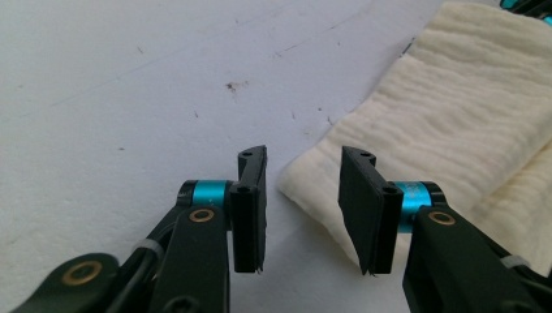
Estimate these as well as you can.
Guess how far the surface at (x=365, y=146) is from the lens.
[A] 147 millimeters
[B] 358 millimeters
[C] 229 millimeters
[D] 558 millimeters
Answer: A
How far does the surface at (x=115, y=81) lie from the point of view of this shot?
[A] 73 millimeters
[B] 616 millimeters
[C] 148 millimeters
[D] 302 millimeters
Answer: C
What is the depth value of the surface at (x=246, y=77)?
[A] 164 millimeters
[B] 597 millimeters
[C] 1140 millimeters
[D] 313 millimeters
Answer: A
Find which of the surface at (x=152, y=200) and the surface at (x=372, y=20) lies farther from the camera.
[A] the surface at (x=372, y=20)
[B] the surface at (x=152, y=200)
Answer: A
distance camera the surface at (x=432, y=133)
[A] 19 millimeters
[B] 39 millimeters
[C] 157 millimeters
[D] 78 millimeters
Answer: C
